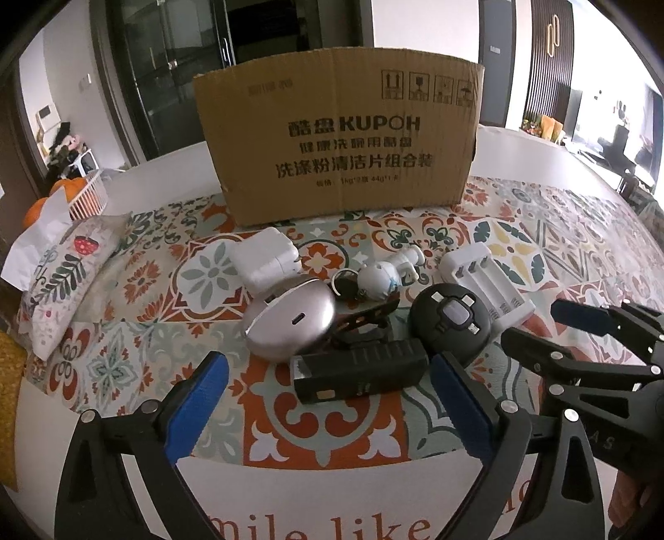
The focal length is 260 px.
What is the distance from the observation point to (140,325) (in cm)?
17.8

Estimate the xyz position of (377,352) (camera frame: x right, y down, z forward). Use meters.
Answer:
(0.024, 0.036, 0.126)

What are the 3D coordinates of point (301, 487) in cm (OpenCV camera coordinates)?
(-1.5, 11.1, 10.5)

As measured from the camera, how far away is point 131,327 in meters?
0.177

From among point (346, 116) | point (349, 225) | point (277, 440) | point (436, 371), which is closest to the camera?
point (436, 371)

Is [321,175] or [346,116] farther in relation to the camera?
[321,175]

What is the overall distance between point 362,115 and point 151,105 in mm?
1728

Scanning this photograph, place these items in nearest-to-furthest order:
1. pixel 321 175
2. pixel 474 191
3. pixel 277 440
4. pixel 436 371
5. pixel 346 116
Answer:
pixel 436 371
pixel 277 440
pixel 346 116
pixel 321 175
pixel 474 191

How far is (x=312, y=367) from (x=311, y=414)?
3.5cm

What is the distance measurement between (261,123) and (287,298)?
0.130 metres

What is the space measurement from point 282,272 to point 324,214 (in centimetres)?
9.4

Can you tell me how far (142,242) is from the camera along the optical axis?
0.254m

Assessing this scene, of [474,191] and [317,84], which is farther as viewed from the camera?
[474,191]

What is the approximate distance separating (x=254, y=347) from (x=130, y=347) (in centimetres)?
13.1

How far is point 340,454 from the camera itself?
11.7cm

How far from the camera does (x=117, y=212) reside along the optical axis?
33.0 centimetres

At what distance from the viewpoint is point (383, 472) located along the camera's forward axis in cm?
10.7

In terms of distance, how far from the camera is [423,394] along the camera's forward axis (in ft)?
0.438

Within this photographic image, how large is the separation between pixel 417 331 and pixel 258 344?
91mm

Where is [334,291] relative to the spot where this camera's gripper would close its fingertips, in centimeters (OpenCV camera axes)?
(0.4, -2.9, 4.6)

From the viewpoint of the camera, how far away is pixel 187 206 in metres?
0.291

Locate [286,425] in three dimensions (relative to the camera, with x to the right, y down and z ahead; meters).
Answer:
(-0.025, 0.082, 0.129)

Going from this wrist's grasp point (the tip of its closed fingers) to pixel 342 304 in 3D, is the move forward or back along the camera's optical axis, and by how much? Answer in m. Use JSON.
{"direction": "forward", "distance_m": 0.047}

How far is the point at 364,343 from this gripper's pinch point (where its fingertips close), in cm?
2.0

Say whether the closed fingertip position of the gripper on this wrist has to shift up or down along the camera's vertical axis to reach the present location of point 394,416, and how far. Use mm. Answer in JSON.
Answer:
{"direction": "down", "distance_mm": 41}

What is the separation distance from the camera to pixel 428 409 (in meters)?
0.127

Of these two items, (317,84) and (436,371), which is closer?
(436,371)
